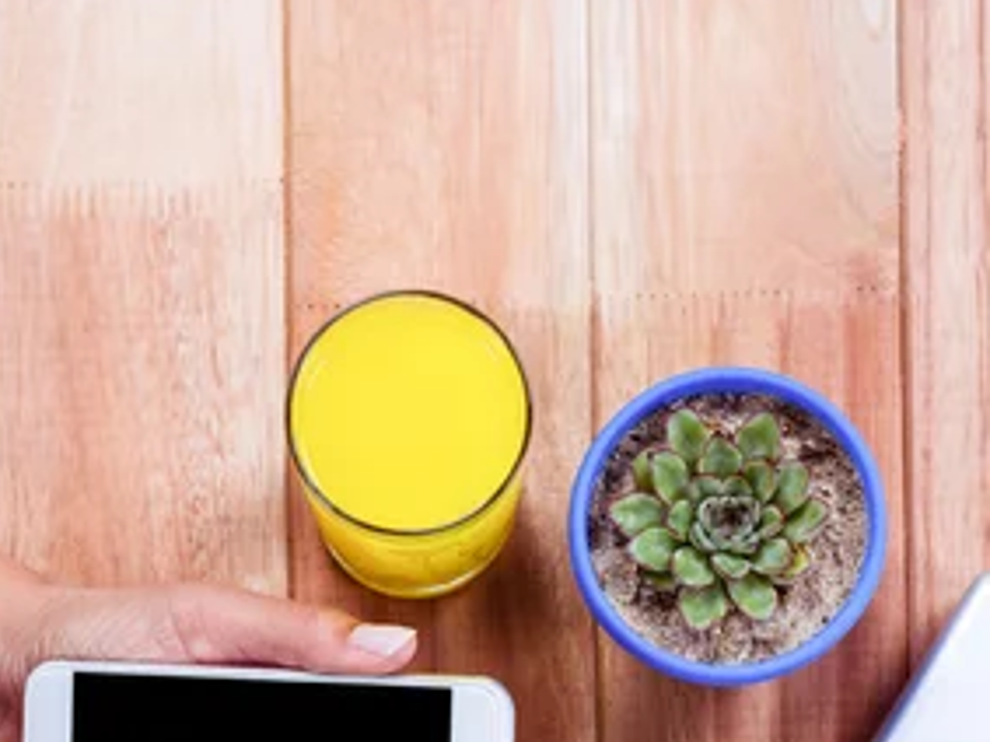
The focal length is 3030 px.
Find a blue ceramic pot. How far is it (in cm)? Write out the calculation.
Pixel: (683, 397)
Edges: (729, 369), (729, 684)
Span in pixels = 684 - 369 = 315 px
Physical span: about 9.1 cm
Depth = focal length * physical span / span in pixels = 3030 * 9.1 / 315 = 87.5 cm
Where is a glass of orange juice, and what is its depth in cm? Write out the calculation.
Pixel: (411, 439)
Edges: (404, 292), (421, 596)
Span in pixels = sqrt((421 - 404)^2 + (596 - 292)^2) = 304 px
Physical span: about 9.1 cm
Depth = focal length * physical span / span in pixels = 3030 * 9.1 / 304 = 90.7 cm
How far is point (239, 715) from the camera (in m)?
0.85
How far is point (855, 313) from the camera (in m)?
0.94
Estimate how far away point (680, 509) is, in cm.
86.8
